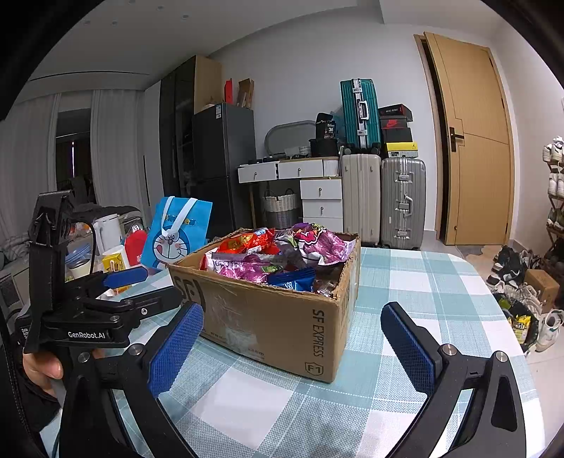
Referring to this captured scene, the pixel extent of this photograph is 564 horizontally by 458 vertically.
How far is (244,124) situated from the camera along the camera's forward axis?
2.800m

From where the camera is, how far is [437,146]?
87.24 inches

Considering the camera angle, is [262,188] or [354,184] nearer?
[354,184]

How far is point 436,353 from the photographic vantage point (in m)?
0.060

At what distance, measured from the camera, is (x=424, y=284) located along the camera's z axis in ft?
1.171

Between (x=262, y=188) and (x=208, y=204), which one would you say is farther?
(x=262, y=188)

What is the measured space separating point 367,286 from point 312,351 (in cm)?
23.4

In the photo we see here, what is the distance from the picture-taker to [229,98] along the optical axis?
2620 mm

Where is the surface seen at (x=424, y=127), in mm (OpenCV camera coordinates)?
(1784, -1572, 2204)

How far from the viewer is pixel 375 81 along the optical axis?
2.210 meters

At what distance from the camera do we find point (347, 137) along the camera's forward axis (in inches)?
81.14

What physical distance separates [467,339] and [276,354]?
25.7 centimetres

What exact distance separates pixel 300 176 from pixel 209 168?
138.1 centimetres

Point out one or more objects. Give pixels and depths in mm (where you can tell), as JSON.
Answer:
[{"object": "blue cartoon tote bag", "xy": [176, 236], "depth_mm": 657}, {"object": "brown SF cardboard box", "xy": [274, 316], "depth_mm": 185}, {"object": "teal-and-white checked table", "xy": [415, 282], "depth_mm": 370}, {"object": "red pouch", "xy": [135, 247], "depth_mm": 779}, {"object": "kettle", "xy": [105, 230]}]

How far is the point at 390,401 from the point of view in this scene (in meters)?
0.156

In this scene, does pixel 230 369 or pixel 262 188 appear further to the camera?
pixel 262 188

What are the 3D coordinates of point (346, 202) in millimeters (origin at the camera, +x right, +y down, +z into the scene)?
(554, -421, 2145)

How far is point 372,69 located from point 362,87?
2.922ft
